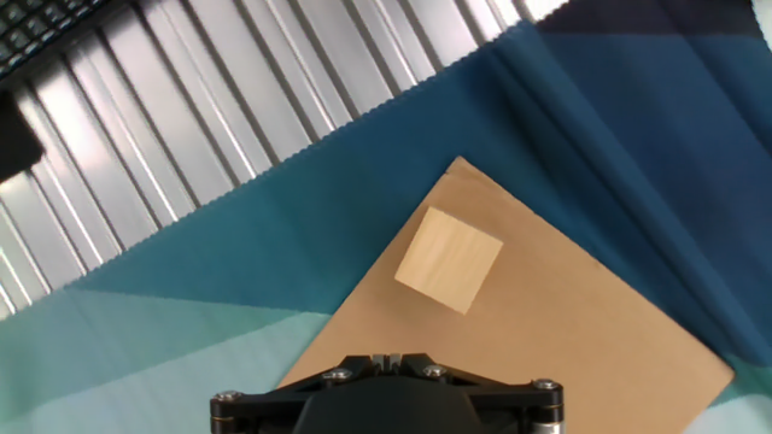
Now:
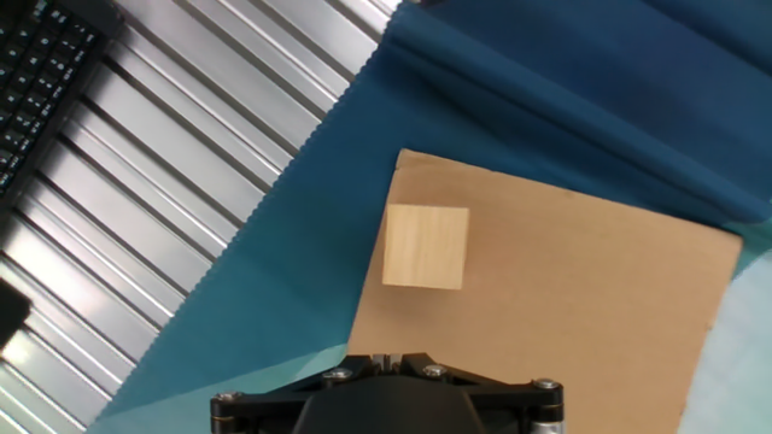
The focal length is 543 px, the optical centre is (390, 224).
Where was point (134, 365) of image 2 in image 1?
[120, 251]
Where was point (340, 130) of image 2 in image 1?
[408, 113]
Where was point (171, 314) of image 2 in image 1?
[176, 219]
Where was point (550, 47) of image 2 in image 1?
[640, 120]
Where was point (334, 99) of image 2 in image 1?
[414, 81]
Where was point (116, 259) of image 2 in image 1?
[143, 145]
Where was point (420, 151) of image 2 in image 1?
[475, 166]
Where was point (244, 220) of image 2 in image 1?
[281, 159]
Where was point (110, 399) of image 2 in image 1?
[84, 273]
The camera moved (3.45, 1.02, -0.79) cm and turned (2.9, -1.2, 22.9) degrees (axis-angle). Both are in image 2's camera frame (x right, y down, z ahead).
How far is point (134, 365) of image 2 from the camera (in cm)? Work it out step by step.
In image 1: (120, 251)
Lens distortion: small
With the camera's turn undone = (120, 251) rotated by (-2.9, 1.2, -22.9) degrees = (169, 378)
Shift in x = 169 − 134 = 35 px
Pixels from centre = 169 − 390 = -221 px
Depth = (focal length × move right − pixels from centre × move ahead) ÷ shift = (543 × 3.45 − (-221) × (-0.79)) ÷ 35 = (1873.35 − 174.59) ÷ 35 = 1698.76 ÷ 35 = 48.5 cm
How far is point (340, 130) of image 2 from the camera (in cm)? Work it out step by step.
In image 1: (408, 113)
Lens distortion: small
With the camera's turn undone = (408, 113) rotated by (-2.9, 1.2, -22.9) degrees = (380, 140)
Shift in x = 380 − 340 = 40 px
Pixels from centre = 380 − 390 = -10 px
Depth = (focal length × move right − pixels from centre × move ahead) ÷ shift = (543 × 3.45 − (-10) × (-0.79)) ÷ 40 = (1873.35 − 7.9) ÷ 40 = 1865.45 ÷ 40 = 46.6 cm
